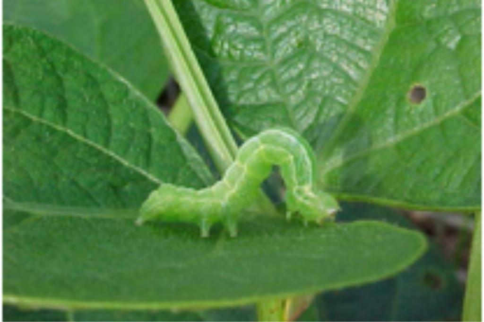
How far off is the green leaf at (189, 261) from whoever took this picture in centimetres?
12.8
